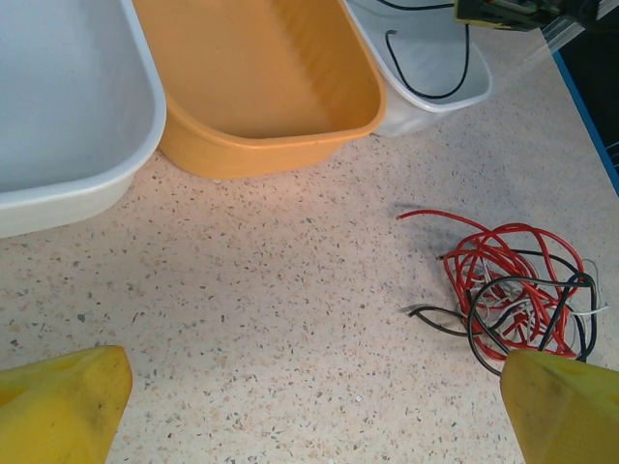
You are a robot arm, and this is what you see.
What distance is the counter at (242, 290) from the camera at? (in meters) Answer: approx. 0.235 m
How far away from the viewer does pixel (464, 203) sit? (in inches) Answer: approx. 15.1 in
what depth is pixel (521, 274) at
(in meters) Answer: approx. 0.302 m
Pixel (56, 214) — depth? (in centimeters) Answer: approx. 16.6 cm
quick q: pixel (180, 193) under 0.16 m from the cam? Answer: no
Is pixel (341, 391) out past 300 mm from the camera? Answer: no
